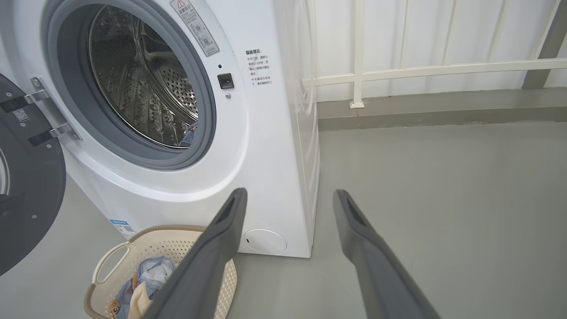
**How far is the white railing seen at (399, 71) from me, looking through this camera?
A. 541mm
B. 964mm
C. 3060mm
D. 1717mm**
B

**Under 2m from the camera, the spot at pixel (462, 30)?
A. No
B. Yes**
B

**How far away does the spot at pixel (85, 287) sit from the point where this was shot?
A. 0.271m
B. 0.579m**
B

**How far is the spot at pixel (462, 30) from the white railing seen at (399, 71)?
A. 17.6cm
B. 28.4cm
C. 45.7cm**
B

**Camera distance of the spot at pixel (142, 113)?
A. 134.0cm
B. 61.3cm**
B

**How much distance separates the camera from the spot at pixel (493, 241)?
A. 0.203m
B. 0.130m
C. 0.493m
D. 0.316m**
C

